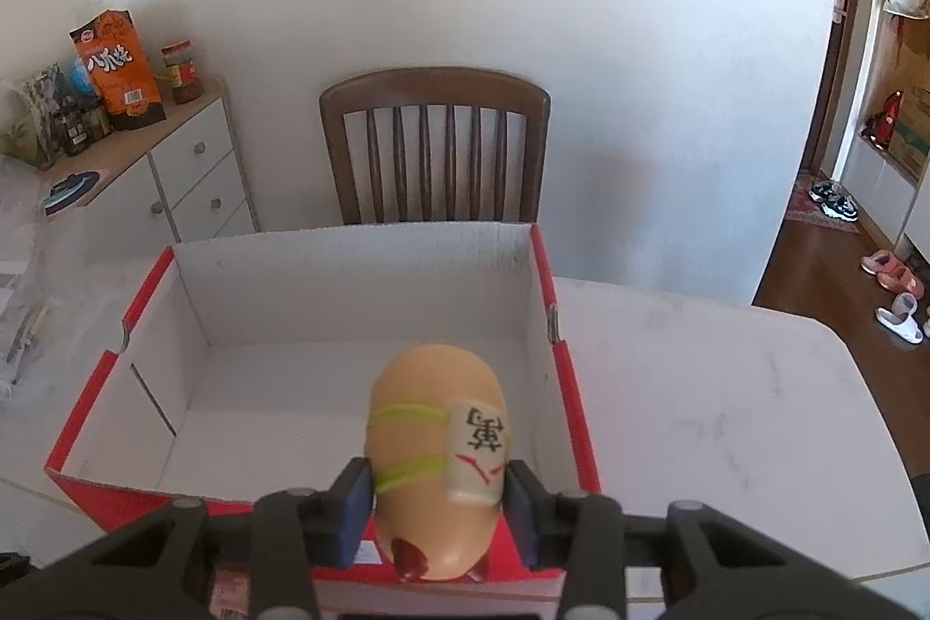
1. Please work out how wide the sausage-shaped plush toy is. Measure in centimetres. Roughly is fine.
4
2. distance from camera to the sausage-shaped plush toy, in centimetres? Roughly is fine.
13
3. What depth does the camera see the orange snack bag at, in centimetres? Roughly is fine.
74
